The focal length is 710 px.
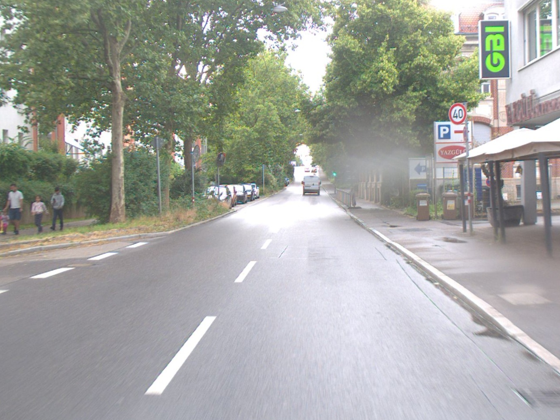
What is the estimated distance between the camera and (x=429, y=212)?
2893 centimetres

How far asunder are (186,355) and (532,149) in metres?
9.47

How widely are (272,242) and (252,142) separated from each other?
57143mm

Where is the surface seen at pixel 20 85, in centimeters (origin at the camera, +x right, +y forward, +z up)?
(-886, 2490, 407)

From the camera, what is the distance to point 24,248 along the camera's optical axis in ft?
58.9

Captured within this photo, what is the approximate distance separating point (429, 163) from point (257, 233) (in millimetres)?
14624

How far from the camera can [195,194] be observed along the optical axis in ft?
124

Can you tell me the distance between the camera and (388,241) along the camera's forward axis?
19136 mm

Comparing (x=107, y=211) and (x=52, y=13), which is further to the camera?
(x=107, y=211)

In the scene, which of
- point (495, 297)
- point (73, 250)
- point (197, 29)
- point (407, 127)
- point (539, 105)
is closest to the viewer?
point (495, 297)

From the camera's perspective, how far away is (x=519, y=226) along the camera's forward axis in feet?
68.5

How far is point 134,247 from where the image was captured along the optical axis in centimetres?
1774

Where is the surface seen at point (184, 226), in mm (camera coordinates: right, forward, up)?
(-3307, 25092, -549)

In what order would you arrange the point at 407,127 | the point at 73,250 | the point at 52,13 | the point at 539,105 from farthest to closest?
the point at 407,127 > the point at 52,13 > the point at 539,105 > the point at 73,250

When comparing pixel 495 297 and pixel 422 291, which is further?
pixel 422 291

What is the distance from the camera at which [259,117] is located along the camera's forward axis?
248ft

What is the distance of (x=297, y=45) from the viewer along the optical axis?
129 ft

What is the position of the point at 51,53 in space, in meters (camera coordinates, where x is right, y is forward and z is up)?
(-6.50, 20.65, 4.27)

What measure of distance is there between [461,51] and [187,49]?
1789cm

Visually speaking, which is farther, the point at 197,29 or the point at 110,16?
the point at 197,29

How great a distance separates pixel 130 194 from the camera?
25.3 meters

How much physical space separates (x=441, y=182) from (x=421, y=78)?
728 cm

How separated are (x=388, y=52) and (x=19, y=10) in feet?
69.2
